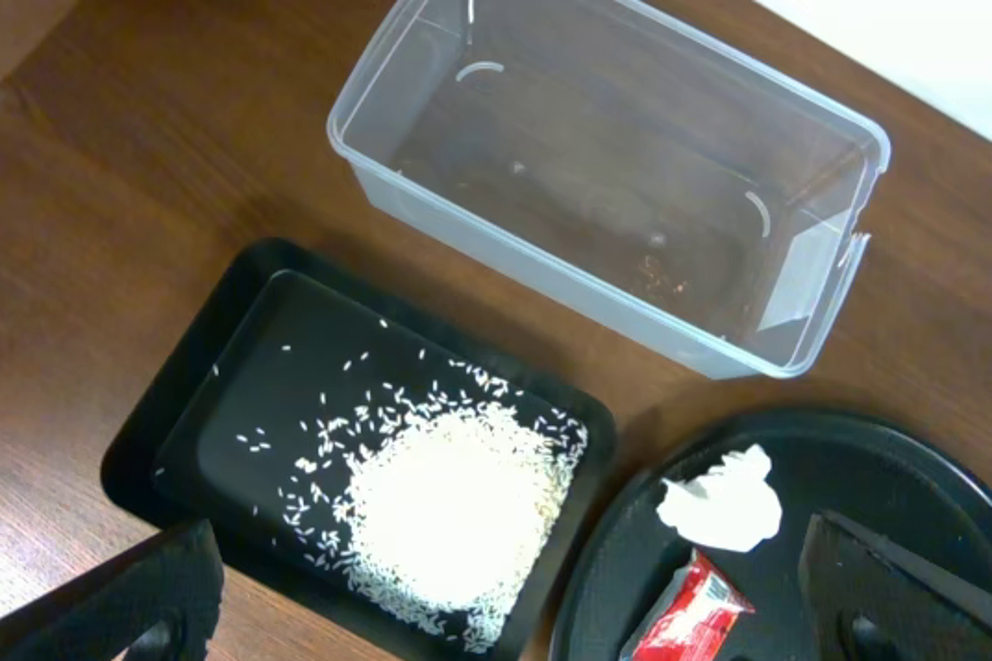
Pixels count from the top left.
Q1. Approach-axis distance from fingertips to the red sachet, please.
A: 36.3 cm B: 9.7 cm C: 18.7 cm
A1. C

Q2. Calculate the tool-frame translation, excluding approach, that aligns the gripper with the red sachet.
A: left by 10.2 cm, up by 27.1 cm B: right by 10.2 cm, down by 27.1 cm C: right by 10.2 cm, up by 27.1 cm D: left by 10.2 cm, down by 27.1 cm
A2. B

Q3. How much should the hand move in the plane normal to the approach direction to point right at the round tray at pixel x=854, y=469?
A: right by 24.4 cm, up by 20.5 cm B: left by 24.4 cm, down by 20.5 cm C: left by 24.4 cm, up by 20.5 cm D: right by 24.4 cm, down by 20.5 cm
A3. D

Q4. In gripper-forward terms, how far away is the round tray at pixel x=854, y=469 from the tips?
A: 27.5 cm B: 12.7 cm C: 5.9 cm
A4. A

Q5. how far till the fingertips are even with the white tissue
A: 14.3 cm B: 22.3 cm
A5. B

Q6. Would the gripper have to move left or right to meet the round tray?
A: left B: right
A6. B

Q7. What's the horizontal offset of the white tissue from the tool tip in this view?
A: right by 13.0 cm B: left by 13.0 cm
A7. A

